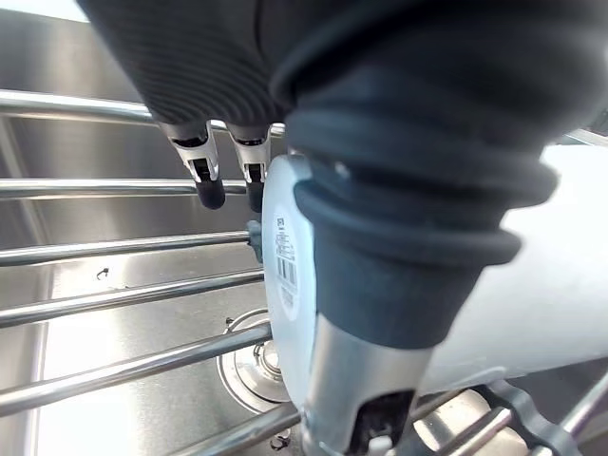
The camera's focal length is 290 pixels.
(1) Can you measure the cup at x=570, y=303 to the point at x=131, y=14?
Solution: Measured in 3D, the distance from the cup at x=570, y=303 to the point at x=131, y=14 is 13.8 cm.
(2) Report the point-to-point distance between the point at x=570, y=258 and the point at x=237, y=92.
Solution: Between the point at x=570, y=258 and the point at x=237, y=92, the distance is 11.0 cm.
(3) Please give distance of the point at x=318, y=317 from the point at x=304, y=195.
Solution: The direct distance between the point at x=318, y=317 and the point at x=304, y=195 works out to 3.5 cm.
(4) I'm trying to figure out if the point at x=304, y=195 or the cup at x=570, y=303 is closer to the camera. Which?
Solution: Between the point at x=304, y=195 and the cup at x=570, y=303, the lens is nearest to the point at x=304, y=195.
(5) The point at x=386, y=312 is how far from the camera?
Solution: The point at x=386, y=312 appears at a camera distance of 6.5 cm.
